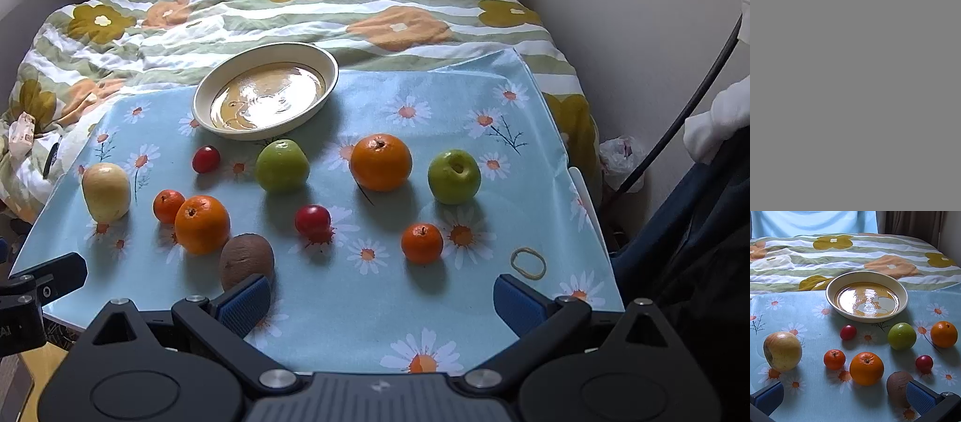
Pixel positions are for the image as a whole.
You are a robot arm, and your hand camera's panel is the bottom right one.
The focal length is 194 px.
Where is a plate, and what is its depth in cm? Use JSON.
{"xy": [866, 318], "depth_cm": 38.6}
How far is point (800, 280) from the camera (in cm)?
89.1
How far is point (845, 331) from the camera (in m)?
0.379
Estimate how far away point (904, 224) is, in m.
1.362
